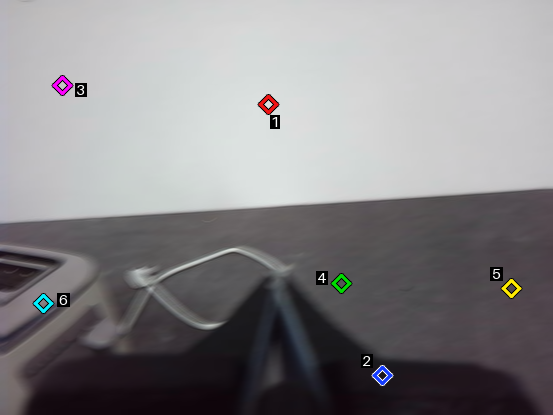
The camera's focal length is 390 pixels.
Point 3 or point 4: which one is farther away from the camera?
point 3
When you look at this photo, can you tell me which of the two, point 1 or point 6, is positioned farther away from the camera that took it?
point 1
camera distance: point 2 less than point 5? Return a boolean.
true
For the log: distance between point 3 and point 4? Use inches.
26.5 inches
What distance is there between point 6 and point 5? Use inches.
21.5 inches
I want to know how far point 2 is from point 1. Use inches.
28.6 inches
